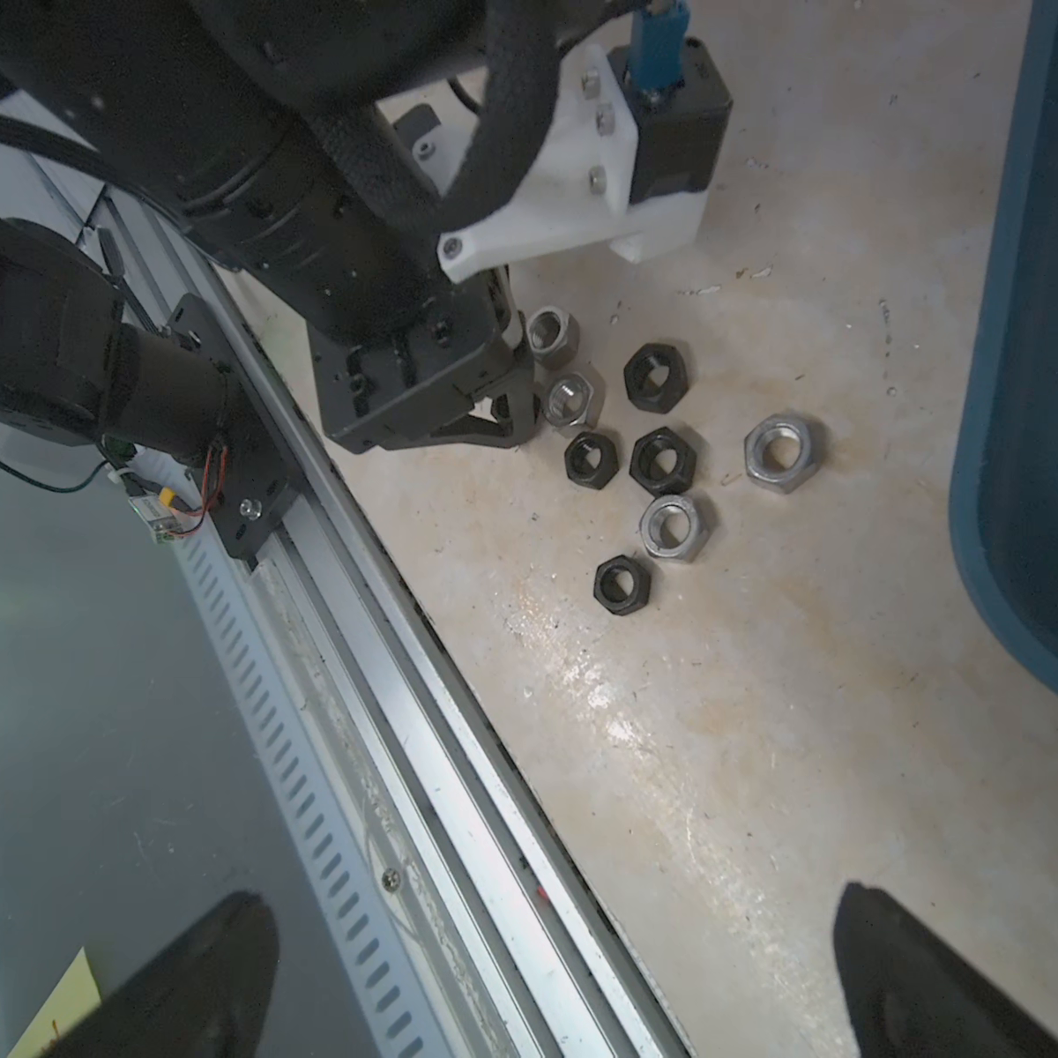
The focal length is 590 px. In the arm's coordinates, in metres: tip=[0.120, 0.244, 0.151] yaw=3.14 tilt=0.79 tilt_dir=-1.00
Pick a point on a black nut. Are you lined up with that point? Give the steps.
Black nut: pixel (653, 394)
Spot straight below the gripper: (749, 777)
Offset right in the image ~ -0.028 m
Offset up in the image ~ 0.139 m
Image right, in the arm's axes = (cos(yaw), sin(yaw)) = (cos(3.14), sin(3.14)) = (-1.000, 0.002)
Image up, in the arm's axes = (-sin(yaw), cos(yaw)) = (-0.002, -1.000)
Move = offset right * image right + offset up * image up = -0.028 * (-1.000, 0.002) + 0.139 * (-0.002, -1.000) = (0.028, -0.139) m
Target = tip + move = (0.120, 0.244) + (0.028, -0.139) = (0.148, 0.105) m
Distance to move = sqrt(0.028**2 + (-0.139)**2) = 0.142 m
Lined up (within 0.02 m)? 0.142 >= 0.02, so no
